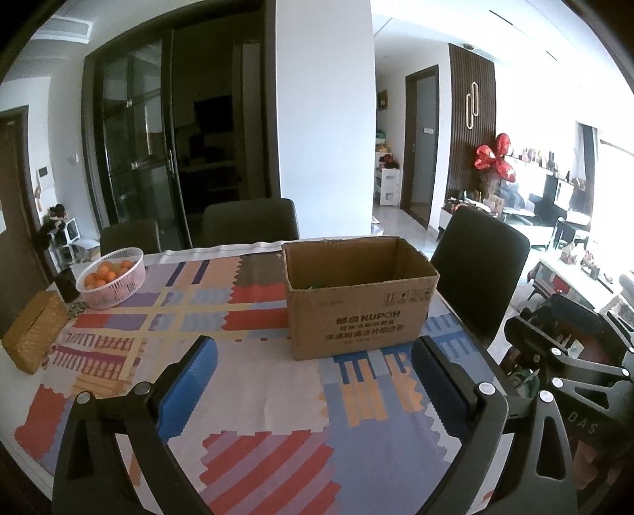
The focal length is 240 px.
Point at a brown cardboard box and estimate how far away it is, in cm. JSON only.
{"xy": [359, 294], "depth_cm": 32.9}
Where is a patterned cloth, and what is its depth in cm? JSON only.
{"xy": [346, 433], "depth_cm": 27.9}
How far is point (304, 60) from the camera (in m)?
1.035
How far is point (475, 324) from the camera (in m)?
0.722
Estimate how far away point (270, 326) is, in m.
0.469
